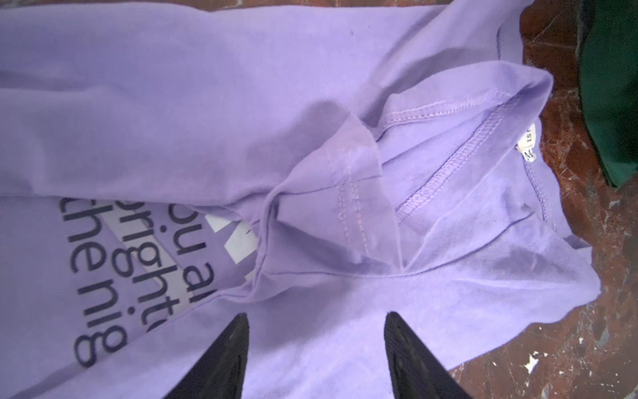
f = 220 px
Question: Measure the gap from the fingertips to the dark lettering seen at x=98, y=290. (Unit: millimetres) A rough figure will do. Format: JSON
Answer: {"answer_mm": 102}

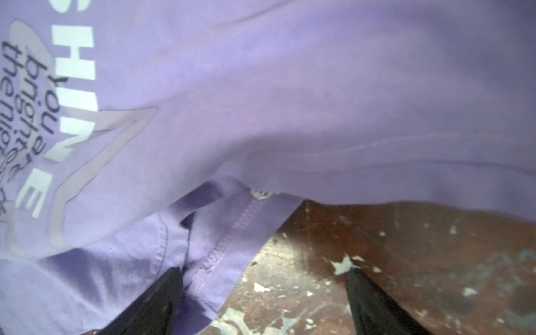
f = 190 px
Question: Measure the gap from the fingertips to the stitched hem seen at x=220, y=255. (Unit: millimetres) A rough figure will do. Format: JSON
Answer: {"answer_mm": 28}

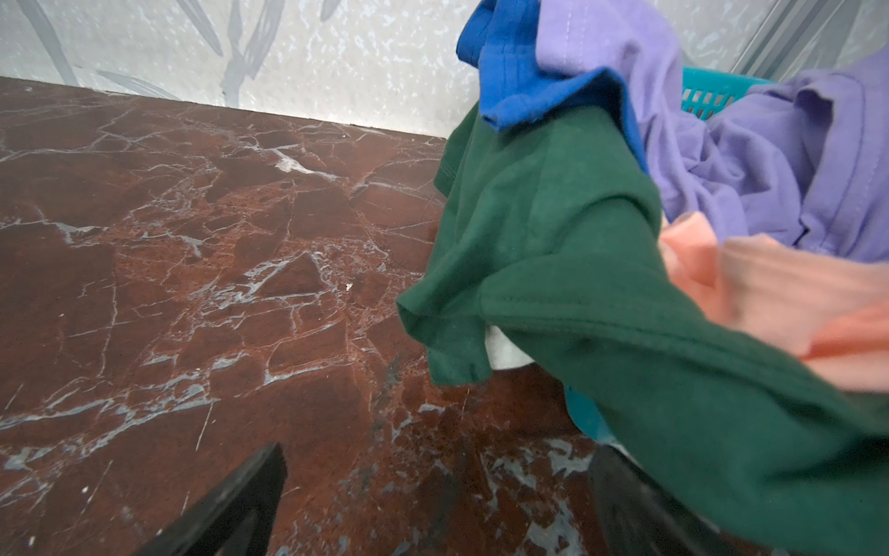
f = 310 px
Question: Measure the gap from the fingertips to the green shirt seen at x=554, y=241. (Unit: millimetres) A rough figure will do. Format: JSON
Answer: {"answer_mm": 76}

